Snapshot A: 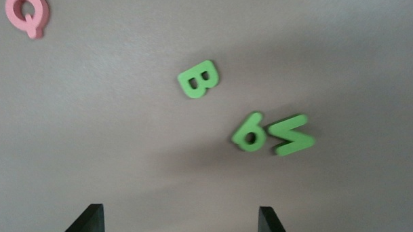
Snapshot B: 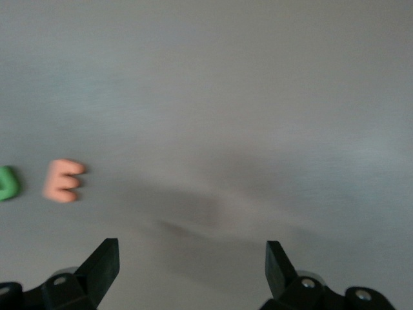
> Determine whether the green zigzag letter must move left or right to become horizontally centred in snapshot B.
right
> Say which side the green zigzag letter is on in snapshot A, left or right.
right
